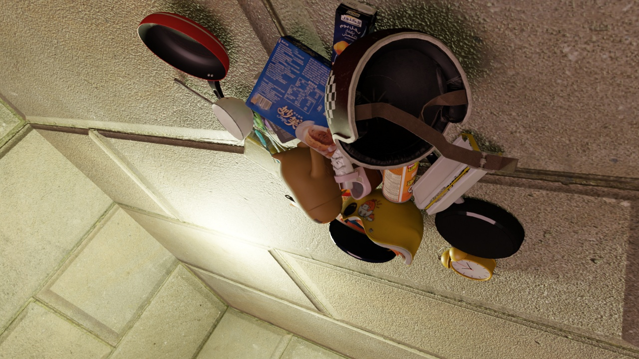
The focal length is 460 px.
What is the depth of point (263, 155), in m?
1.268
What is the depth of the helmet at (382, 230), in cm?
115.2
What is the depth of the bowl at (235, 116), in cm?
113.1
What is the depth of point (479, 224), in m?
1.023
